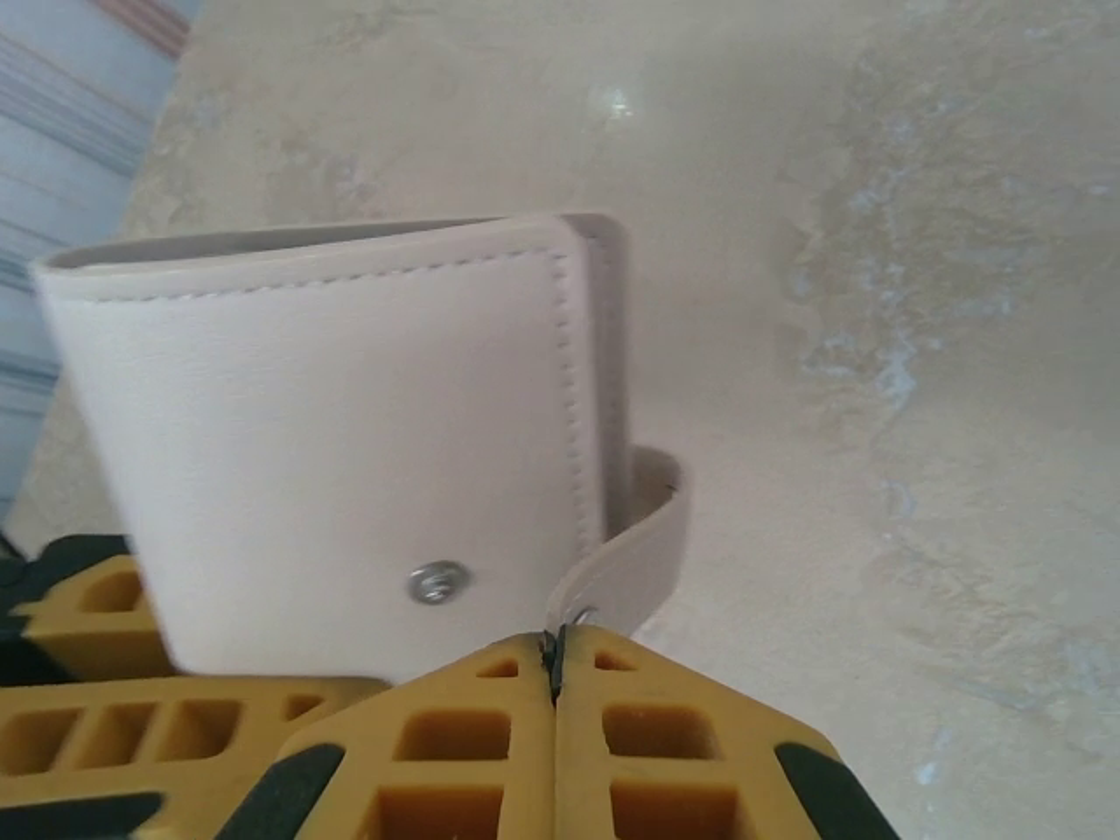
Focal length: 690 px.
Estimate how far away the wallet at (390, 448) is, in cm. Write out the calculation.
Actual size ≈ 7.2 cm
Edge pixels: (106, 476), (627, 425)
Size in the image = √((627 − 106)² + (476 − 425)²) = 523 px
Distance from the camera = focal length × actual size ÷ size in the image = 690 × 7.2 ÷ 523 = 9.5 cm
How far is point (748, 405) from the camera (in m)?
0.273
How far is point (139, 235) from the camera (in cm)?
49.4
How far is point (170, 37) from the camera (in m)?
0.558
